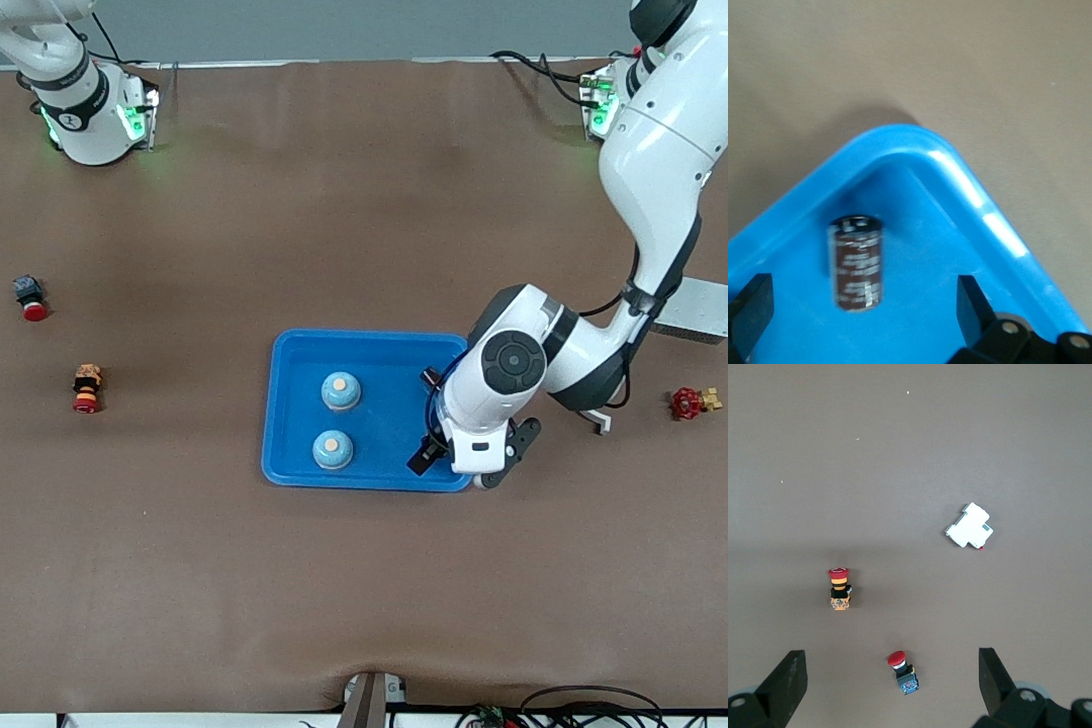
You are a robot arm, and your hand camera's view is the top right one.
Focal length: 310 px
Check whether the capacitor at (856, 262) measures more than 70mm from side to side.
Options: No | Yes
No
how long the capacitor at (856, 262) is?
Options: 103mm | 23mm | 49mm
49mm
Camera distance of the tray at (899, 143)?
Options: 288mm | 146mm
146mm
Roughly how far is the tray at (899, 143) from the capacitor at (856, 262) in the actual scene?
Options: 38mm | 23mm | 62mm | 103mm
62mm
